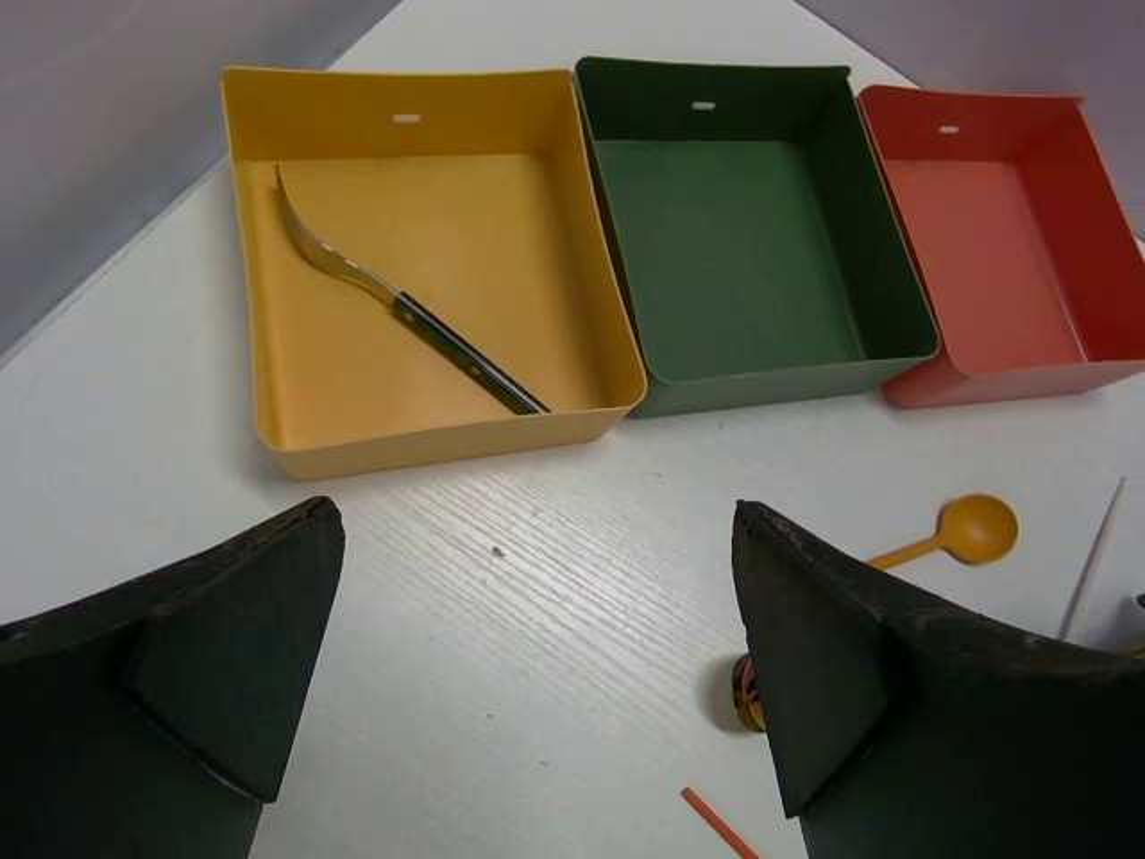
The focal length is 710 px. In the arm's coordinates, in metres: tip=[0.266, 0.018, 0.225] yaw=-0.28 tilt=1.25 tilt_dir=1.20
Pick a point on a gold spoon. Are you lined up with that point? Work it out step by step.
Gold spoon: at (975, 532)
Spot straight below the gripper: (434, 617)
Gap right in the image ≈ 0.321 m
Gap up in the image ≈ 0.058 m
Image right, in the arm's axes = (cos(yaw), sin(yaw)) = (cos(-0.28), sin(-0.28)) = (0.961, -0.276)
Image up, in the arm's axes = (-sin(yaw), cos(yaw)) = (0.276, 0.961)
Move = gap right × image right + gap up × image up = 0.321 × (0.961, -0.276) + 0.058 × (0.276, 0.961) = (0.324, -0.033) m
Target = tip + move = (0.266, 0.018) + (0.324, -0.033) = (0.590, -0.015) m
Distance to move = √(0.324² + (-0.033)²) = 0.326 m
Lined up (within 0.02 m)? 0.326 ≥ 0.02, so no
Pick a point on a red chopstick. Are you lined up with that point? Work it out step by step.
Red chopstick: at (689, 795)
Spot straight below the gripper: (434, 617)
Gap right in the image ≈ 0.131 m
Gap up in the image ≈ -0.082 m
Image right, in the arm's axes = (cos(yaw), sin(yaw)) = (cos(-0.28), sin(-0.28)) = (0.961, -0.276)
Image up, in the arm's axes = (-sin(yaw), cos(yaw)) = (0.276, 0.961)
Move = gap right × image right + gap up × image up = 0.131 × (0.961, -0.276) + (-0.082) × (0.276, 0.961) = (0.103, -0.115) m
Target = tip + move = (0.266, 0.018) + (0.103, -0.115) = (0.369, -0.097) m
Distance to move = √(0.103² + (-0.115)²) = 0.154 m
Lined up (within 0.02 m)? 0.154 ≥ 0.02, so no
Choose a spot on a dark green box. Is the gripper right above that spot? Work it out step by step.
Dark green box: at (770, 276)
Spot straight below the gripper: (434, 617)
Gap right in the image ≈ 0.200 m
Gap up in the image ≈ 0.221 m
Image right, in the arm's axes = (cos(yaw), sin(yaw)) = (cos(-0.28), sin(-0.28)) = (0.961, -0.276)
Image up, in the arm's axes = (-sin(yaw), cos(yaw)) = (0.276, 0.961)
Move = gap right × image right + gap up × image up = 0.200 × (0.961, -0.276) + 0.221 × (0.276, 0.961) = (0.253, 0.157) m
Target = tip + move = (0.266, 0.018) + (0.253, 0.157) = (0.519, 0.175) m
Distance to move = √(0.253² + 0.157²) = 0.298 m
Lined up (within 0.02 m)? 0.298 ≥ 0.02, so no
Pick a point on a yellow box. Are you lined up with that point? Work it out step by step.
Yellow box: at (448, 179)
Spot straight below the gripper: (434, 617)
Gap right in the image ≈ -0.010 m
Gap up in the image ≈ 0.257 m
Image right, in the arm's axes = (cos(yaw), sin(yaw)) = (cos(-0.28), sin(-0.28)) = (0.961, -0.276)
Image up, in the arm's axes = (-sin(yaw), cos(yaw)) = (0.276, 0.961)
Move = gap right × image right + gap up × image up = -0.010 × (0.961, -0.276) + 0.257 × (0.276, 0.961) = (0.061, 0.250) m
Target = tip + move = (0.266, 0.018) + (0.061, 0.250) = (0.327, 0.268) m
Distance to move = √(0.061² + 0.250²) = 0.257 m
Lined up (within 0.02 m)? 0.257 ≥ 0.02, so no
